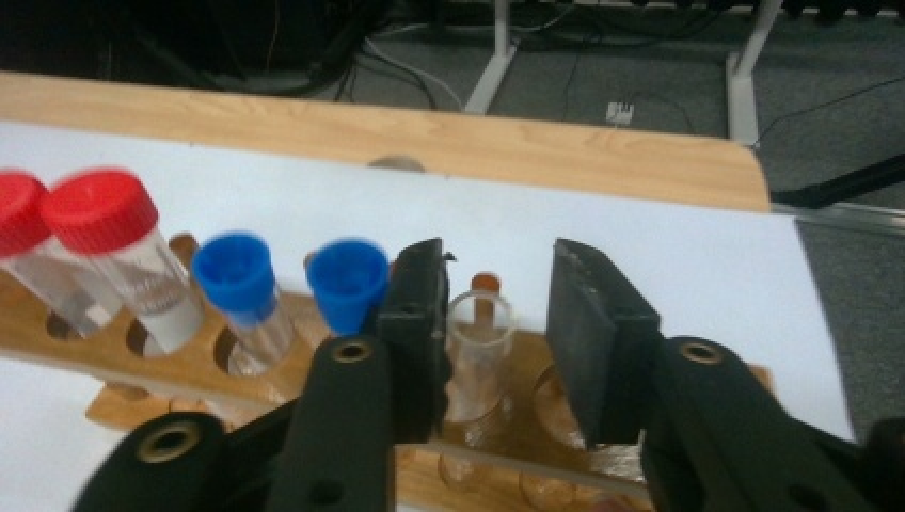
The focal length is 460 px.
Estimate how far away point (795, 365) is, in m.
0.201
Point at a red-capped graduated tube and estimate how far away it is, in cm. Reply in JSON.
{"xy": [99, 210], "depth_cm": 10.2}
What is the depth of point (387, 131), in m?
0.372
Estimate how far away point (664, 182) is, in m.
0.307
